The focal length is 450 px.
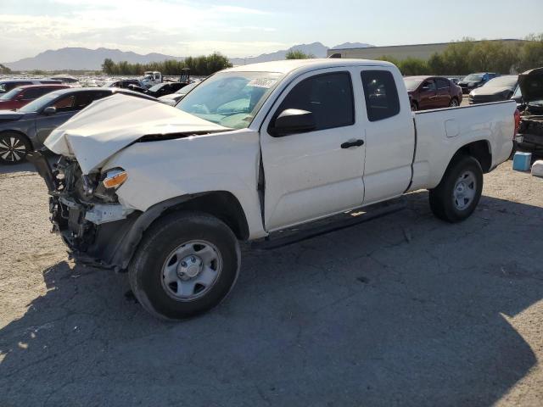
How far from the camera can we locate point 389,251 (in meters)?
4.99

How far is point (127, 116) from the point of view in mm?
3951

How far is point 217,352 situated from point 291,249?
200 centimetres

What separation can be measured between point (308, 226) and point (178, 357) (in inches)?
101

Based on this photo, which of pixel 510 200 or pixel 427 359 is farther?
pixel 510 200

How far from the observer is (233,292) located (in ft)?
13.5

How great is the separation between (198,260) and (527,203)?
528 centimetres

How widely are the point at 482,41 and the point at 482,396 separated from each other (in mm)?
68060

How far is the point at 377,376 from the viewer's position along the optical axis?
2.99 metres

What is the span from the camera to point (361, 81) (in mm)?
4477

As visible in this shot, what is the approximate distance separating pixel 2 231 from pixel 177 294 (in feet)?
11.1

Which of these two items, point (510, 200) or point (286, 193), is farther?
point (510, 200)

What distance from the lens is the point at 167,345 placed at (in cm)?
333

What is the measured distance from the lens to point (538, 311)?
12.3ft

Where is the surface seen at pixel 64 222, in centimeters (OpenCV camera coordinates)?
(-191, 18, 414)

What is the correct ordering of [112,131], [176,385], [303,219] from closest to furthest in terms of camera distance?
[176,385] < [112,131] < [303,219]

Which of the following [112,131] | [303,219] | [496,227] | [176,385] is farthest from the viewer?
[496,227]

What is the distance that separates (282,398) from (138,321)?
1441 millimetres

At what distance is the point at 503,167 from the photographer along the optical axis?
8.95 m

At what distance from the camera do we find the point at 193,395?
9.27ft

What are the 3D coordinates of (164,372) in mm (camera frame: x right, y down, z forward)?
(-724, 1142, 3039)

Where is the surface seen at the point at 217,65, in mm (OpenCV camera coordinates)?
(-8238, -21081, 68875)

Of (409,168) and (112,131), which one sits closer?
(112,131)
